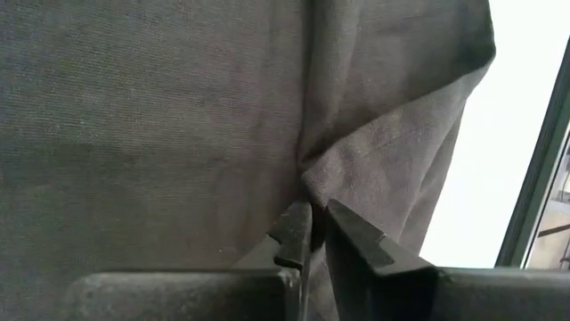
the cloth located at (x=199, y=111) side-to-side offset from the fingertips: 4.1 centimetres to the left
the cloth depth value: 9.7 centimetres
Camera frame vertical offset sign from the gripper's centerline for the cloth: up
